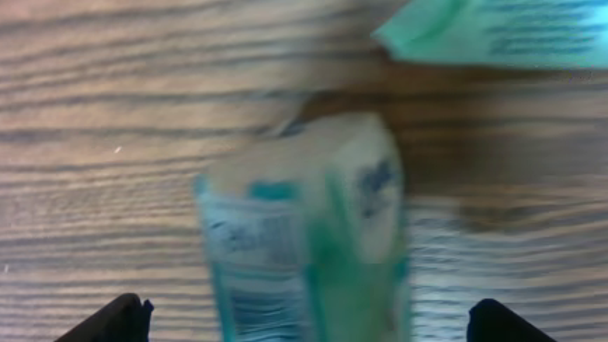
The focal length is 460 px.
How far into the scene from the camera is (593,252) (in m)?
0.112

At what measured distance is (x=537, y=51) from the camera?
8.0cm

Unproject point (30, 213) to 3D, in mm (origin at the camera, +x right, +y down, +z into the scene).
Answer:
(-85, 13, 144)

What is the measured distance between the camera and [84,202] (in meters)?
0.139

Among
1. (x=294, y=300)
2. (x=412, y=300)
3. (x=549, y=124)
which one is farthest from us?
(x=412, y=300)

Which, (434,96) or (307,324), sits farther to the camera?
(434,96)

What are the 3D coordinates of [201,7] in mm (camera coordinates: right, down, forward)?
(-26, -42, 115)

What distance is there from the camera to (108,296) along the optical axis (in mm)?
147

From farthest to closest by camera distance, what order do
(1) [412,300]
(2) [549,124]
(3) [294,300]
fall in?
(1) [412,300]
(2) [549,124]
(3) [294,300]

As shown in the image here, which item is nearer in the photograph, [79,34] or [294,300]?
[294,300]

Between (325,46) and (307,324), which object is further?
(325,46)

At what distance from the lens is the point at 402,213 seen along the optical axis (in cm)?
11.9

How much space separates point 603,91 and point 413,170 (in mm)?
47

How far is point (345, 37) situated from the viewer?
0.109 meters

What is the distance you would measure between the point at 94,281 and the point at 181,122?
0.203 ft

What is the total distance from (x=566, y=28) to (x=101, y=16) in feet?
0.363

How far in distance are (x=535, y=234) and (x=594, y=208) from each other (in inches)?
0.60

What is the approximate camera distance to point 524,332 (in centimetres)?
7.5

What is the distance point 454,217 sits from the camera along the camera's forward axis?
4.59 inches

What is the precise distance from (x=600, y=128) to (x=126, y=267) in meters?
0.136

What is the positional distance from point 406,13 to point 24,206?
0.129 meters

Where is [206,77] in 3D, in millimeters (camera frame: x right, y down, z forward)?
(-25, -25, 120)

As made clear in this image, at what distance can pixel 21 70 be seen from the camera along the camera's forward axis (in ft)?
0.429
